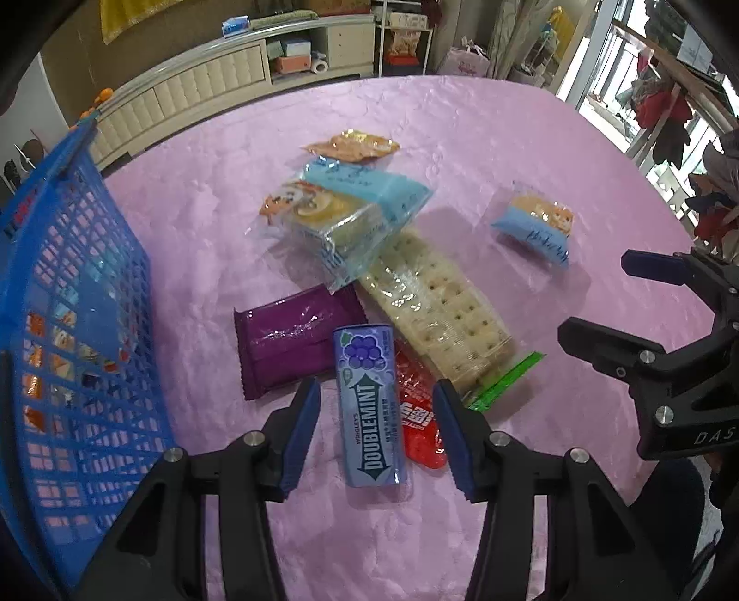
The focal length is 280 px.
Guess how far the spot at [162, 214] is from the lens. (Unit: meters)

0.19

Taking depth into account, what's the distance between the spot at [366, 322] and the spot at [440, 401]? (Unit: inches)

3

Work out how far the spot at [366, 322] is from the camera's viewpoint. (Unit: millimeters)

155

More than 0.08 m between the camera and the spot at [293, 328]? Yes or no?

yes

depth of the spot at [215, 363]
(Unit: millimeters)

146

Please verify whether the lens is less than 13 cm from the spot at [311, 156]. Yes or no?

no

